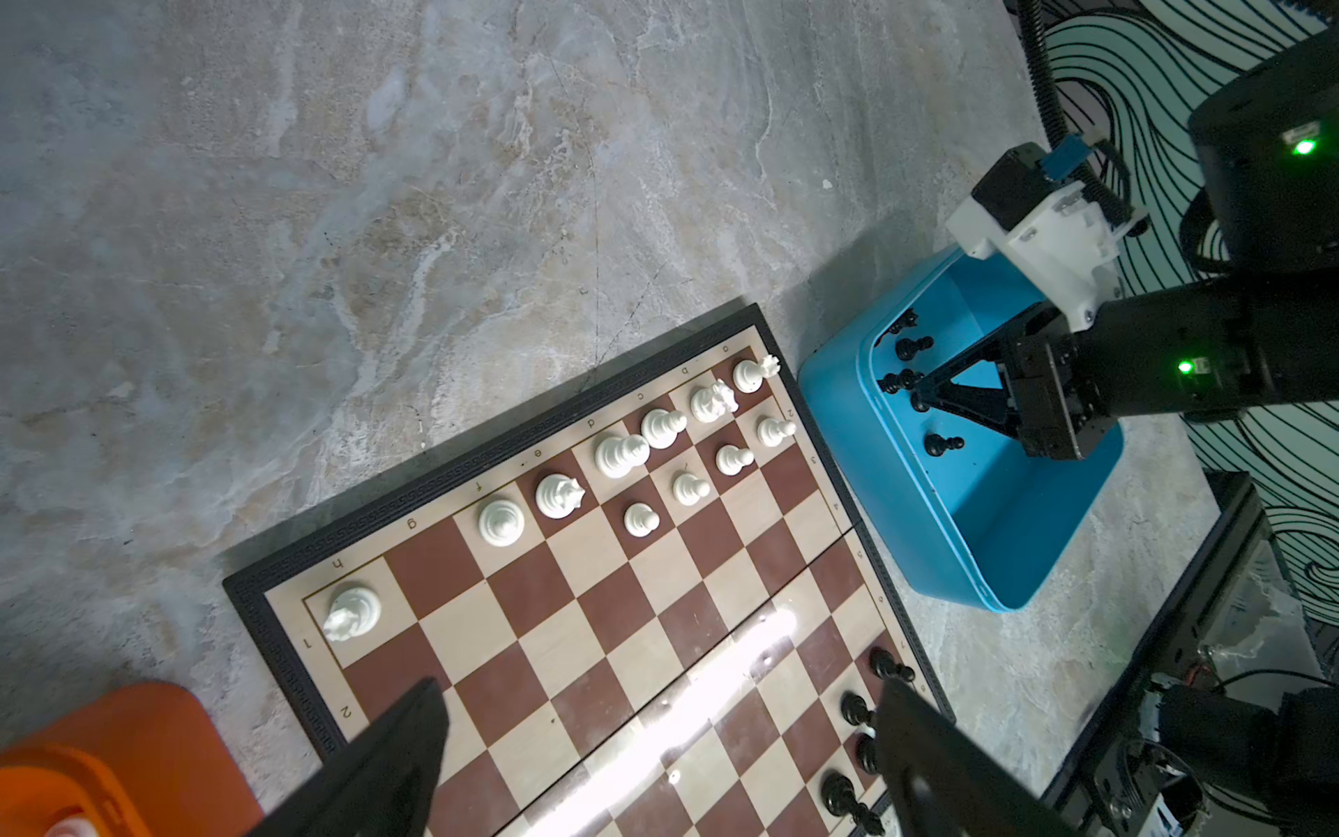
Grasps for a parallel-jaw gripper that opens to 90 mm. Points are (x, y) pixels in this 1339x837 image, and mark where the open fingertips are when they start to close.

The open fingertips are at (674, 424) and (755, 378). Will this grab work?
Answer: No

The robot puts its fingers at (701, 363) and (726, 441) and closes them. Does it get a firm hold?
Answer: Yes

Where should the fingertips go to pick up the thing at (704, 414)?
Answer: [[704, 366], [727, 435]]

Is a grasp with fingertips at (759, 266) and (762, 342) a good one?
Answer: No

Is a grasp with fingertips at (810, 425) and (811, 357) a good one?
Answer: No

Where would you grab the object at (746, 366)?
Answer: [[755, 406], [759, 346]]

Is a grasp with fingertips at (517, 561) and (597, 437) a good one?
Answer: No

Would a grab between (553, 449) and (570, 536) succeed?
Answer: Yes

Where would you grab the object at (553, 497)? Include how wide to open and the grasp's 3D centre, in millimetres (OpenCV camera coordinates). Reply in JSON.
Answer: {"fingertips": [[557, 449], [560, 538]], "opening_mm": 41, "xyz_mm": [-50, 29, 231]}

